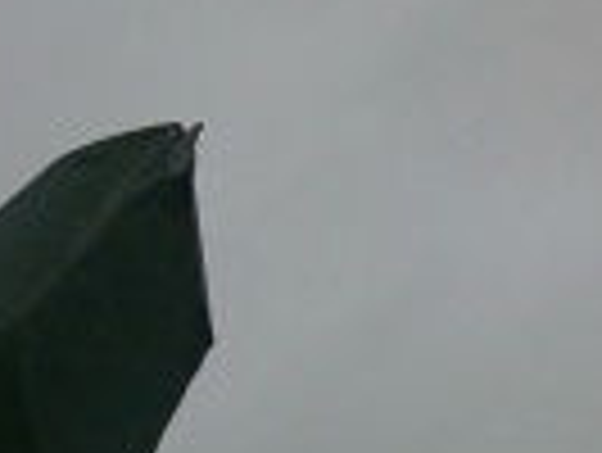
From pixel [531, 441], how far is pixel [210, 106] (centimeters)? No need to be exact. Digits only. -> 14
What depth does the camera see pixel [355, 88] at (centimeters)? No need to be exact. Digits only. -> 29
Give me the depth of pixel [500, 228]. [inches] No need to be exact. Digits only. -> 10
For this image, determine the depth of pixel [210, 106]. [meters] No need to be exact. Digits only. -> 0.29
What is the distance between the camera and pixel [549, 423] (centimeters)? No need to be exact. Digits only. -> 20
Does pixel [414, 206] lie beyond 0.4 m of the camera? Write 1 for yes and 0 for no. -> 0
